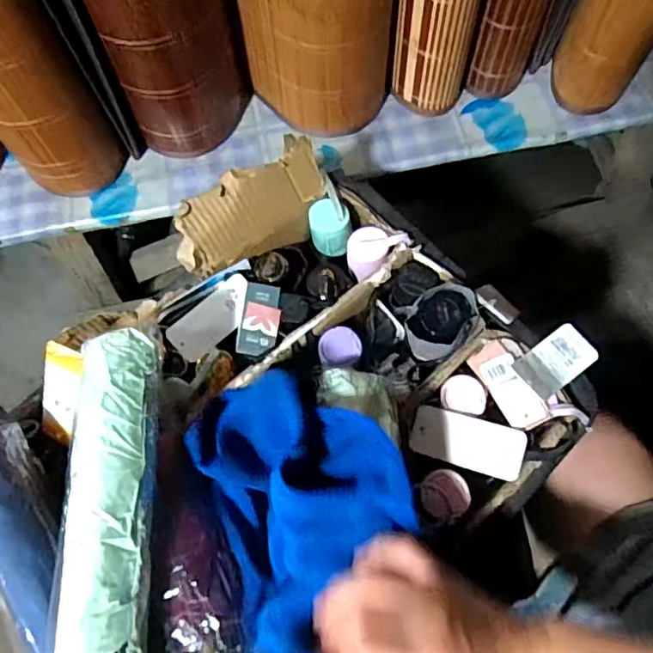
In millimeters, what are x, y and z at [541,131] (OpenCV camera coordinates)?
(275, -250, 725)

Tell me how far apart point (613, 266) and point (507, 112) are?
51.5cm

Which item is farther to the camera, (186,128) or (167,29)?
(186,128)

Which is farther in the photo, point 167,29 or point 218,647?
point 167,29

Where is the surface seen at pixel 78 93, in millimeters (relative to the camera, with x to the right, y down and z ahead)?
(-271, -255, 620)

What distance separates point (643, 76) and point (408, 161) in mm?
356

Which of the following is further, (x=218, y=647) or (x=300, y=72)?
(x=300, y=72)

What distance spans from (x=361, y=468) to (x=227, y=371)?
0.565ft

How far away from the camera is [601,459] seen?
52.2 cm

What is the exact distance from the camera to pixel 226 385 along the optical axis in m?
0.494

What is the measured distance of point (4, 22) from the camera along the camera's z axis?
0.510m

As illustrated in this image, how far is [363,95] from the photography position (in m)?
0.702

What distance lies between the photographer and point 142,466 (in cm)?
38.7

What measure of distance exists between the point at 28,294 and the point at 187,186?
572mm

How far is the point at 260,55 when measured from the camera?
68.0 cm

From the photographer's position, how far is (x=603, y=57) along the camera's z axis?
64.2cm

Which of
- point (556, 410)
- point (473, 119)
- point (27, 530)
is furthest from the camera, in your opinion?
point (473, 119)

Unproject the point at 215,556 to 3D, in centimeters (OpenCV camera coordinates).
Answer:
(-8.0, 16.4, 40.6)

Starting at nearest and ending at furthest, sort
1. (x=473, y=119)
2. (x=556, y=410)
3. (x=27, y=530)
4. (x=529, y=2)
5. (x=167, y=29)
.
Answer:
1. (x=27, y=530)
2. (x=556, y=410)
3. (x=167, y=29)
4. (x=529, y=2)
5. (x=473, y=119)

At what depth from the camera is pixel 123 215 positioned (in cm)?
69.5

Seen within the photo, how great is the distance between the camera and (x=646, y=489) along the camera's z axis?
49.5 cm

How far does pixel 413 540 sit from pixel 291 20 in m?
0.515

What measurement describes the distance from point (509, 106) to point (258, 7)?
34.8 cm
